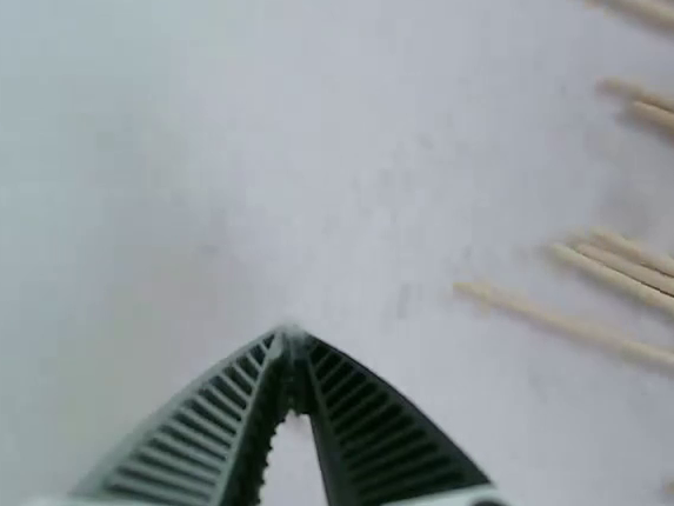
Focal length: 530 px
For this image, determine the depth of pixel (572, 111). 21.3 centimetres
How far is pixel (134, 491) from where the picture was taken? 8.1 centimetres
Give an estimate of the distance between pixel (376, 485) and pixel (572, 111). 18.0 centimetres
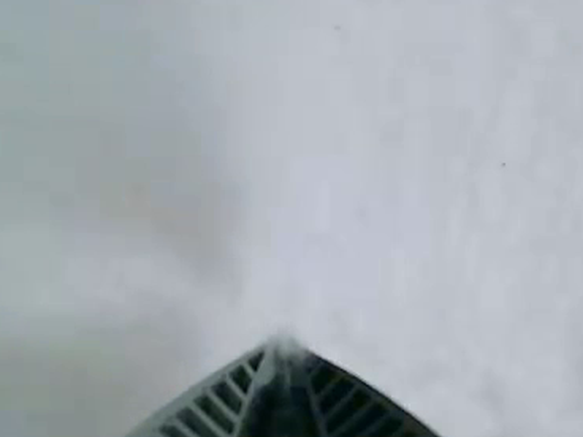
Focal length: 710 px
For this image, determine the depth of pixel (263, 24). 13.5 centimetres
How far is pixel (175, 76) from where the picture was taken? 13.9 centimetres
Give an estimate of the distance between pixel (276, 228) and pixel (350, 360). 3.4 centimetres
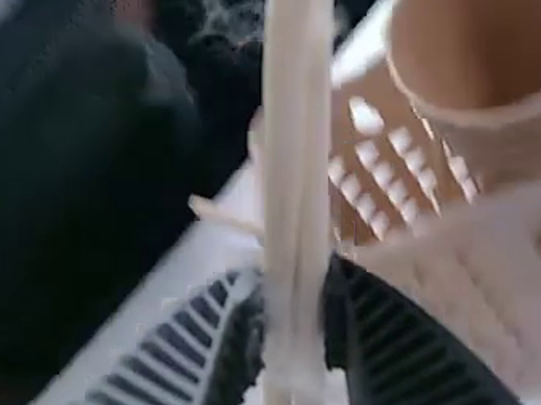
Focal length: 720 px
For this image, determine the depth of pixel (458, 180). 31.9 centimetres
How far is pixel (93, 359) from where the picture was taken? 50.3 centimetres
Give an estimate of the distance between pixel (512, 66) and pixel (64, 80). 34.1 centimetres
